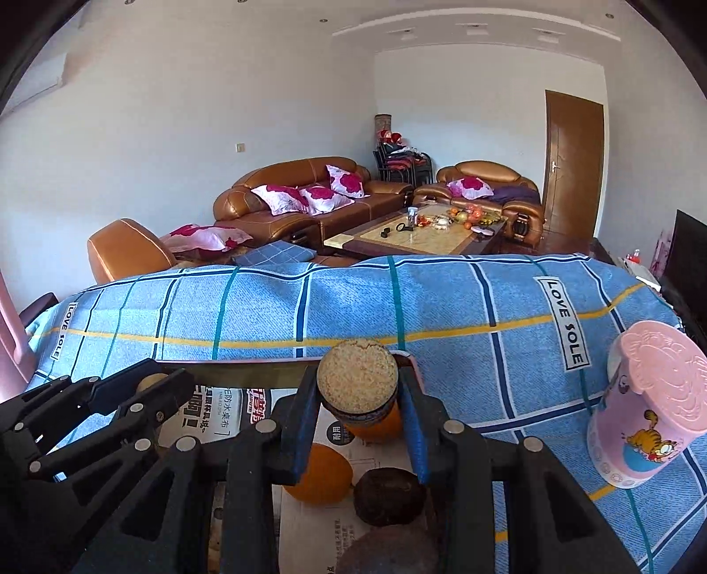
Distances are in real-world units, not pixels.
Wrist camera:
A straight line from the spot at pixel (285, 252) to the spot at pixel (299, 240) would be 0.54 m long.
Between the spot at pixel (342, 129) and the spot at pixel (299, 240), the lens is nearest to the spot at pixel (299, 240).
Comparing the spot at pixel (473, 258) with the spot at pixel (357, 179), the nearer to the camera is the spot at pixel (473, 258).
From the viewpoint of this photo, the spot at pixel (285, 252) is 1.36 m away.
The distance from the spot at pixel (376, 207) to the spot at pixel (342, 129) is 1.54 m.
